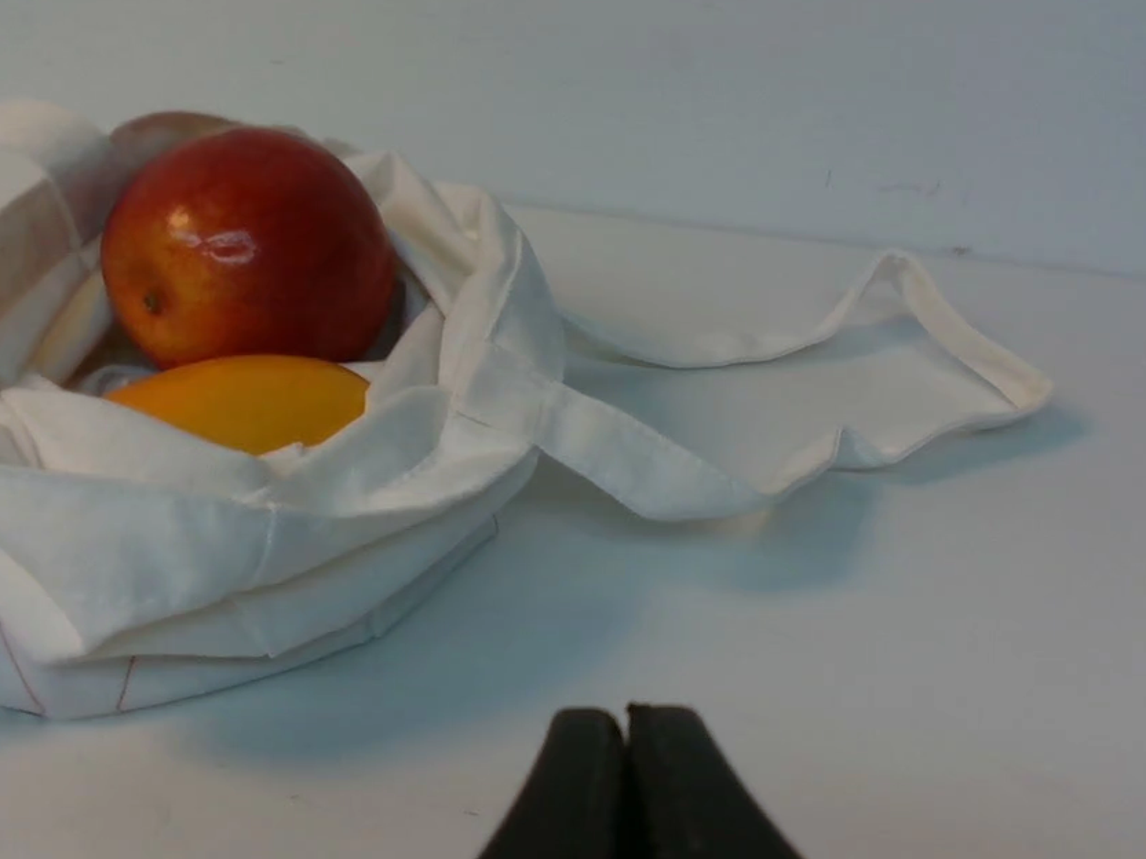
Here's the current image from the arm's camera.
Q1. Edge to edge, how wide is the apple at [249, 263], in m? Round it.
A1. 0.08m

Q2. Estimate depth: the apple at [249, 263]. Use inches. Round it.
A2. 14in

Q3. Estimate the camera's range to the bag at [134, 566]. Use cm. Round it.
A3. 27cm

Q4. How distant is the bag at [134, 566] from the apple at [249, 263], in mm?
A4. 117mm

